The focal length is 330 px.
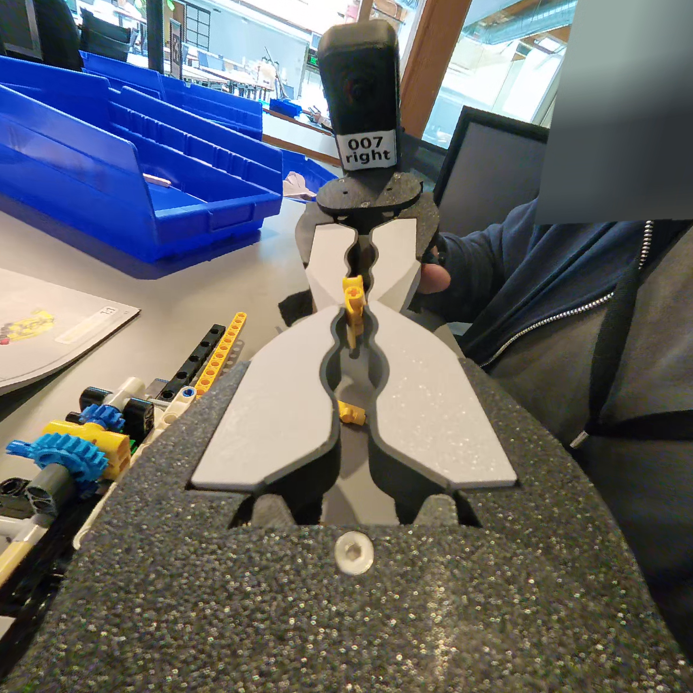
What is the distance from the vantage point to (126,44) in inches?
66.65

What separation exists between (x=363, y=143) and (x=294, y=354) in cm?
18.3

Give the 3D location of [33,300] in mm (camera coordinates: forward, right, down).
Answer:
(231, -215, -33)

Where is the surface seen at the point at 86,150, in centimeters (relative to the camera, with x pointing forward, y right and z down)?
(25.5, -20.3, -15.4)

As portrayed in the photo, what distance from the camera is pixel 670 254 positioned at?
19.7 cm

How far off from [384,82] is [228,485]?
21.3 cm

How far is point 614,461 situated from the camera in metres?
0.206

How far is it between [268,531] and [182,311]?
0.254m

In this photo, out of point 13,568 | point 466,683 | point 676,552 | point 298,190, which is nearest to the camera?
point 466,683

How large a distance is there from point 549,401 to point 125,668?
283mm

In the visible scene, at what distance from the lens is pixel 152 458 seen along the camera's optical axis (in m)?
0.071

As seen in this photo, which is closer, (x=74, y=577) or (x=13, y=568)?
(x=74, y=577)

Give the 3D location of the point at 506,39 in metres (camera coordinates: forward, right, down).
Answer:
(3.786, 1.991, -3.815)

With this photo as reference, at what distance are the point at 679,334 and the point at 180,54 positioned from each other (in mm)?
2945

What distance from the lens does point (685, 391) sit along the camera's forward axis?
0.179 metres

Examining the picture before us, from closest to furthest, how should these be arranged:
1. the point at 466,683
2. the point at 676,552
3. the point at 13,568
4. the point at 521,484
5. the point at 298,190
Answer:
the point at 466,683
the point at 521,484
the point at 13,568
the point at 676,552
the point at 298,190

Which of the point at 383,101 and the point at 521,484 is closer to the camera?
the point at 521,484

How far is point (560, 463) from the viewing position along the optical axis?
2.62 inches

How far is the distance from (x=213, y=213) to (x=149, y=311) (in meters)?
0.127

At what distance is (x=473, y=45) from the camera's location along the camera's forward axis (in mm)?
4180

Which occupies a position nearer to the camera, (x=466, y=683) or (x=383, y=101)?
(x=466, y=683)

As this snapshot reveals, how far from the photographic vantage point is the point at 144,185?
0.825 feet

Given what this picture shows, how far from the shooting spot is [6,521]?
0.353ft
